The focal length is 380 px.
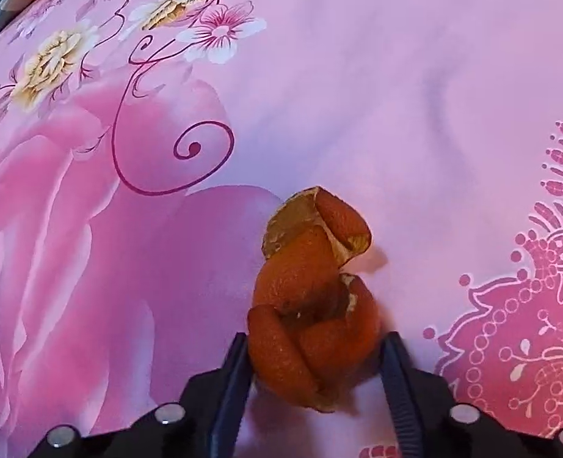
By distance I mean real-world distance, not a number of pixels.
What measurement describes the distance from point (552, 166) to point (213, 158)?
0.155 meters

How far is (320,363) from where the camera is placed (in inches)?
4.08

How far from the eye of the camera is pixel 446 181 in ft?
0.454

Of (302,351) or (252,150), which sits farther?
(252,150)

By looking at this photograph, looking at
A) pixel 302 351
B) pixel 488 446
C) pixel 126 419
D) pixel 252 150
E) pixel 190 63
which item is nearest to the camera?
pixel 488 446

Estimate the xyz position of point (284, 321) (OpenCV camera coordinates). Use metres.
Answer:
(0.001, 0.027, 0.110)

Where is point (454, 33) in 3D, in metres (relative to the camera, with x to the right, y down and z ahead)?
(0.090, -0.107, 0.167)

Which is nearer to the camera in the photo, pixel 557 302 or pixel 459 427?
pixel 459 427

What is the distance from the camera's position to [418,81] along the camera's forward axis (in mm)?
162

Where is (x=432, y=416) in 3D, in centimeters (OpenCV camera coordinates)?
(3.4, 4.3, 7.4)

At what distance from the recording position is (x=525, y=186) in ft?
0.413

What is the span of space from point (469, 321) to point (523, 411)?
0.127 feet

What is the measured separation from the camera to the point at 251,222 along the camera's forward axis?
158mm

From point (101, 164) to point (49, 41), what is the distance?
9.50 inches

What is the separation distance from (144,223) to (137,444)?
0.400 feet

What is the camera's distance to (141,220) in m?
0.174

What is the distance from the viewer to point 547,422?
0.091 m

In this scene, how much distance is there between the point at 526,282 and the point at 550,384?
0.126 ft

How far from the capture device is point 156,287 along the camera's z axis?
0.156 metres

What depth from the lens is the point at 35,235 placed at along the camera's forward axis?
18.9 centimetres

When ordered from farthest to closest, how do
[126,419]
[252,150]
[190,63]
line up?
[190,63] > [252,150] > [126,419]

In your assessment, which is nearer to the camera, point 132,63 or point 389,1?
point 389,1

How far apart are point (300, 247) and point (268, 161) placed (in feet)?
0.219
